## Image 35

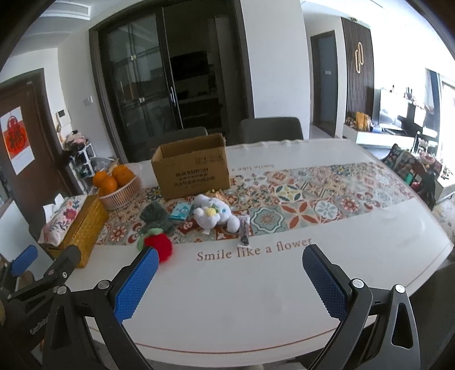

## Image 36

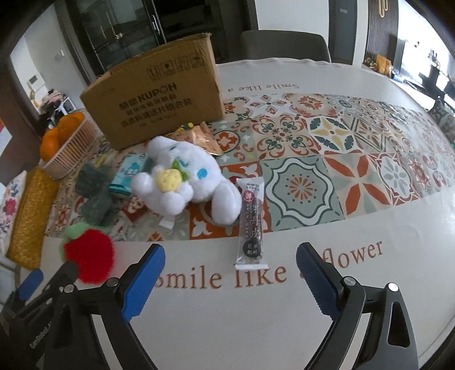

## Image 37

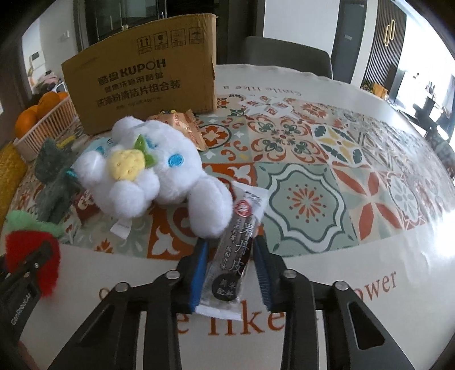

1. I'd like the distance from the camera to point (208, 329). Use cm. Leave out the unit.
9.2
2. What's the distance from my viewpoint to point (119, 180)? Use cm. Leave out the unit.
9.2
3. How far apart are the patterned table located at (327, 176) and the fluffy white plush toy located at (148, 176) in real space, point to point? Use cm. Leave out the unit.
17.4
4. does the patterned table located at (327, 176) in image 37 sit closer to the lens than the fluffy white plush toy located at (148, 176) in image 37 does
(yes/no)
No.
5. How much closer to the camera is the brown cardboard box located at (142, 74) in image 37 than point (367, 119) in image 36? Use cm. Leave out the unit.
8.9
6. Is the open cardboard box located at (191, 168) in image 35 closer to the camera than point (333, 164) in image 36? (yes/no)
No.
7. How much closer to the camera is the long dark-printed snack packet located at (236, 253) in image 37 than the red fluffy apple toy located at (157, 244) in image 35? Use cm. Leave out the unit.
25.3
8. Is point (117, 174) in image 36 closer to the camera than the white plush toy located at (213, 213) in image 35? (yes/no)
Yes.
